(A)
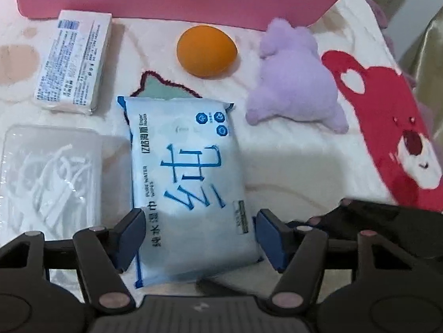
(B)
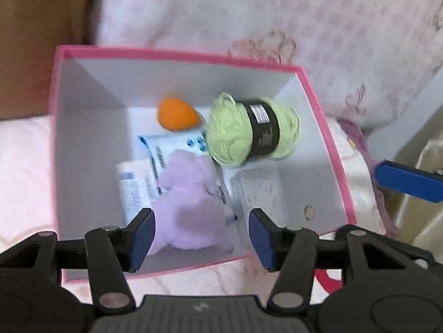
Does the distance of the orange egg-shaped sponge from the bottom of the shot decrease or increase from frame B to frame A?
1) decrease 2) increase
2
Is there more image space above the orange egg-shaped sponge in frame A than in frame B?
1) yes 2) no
2
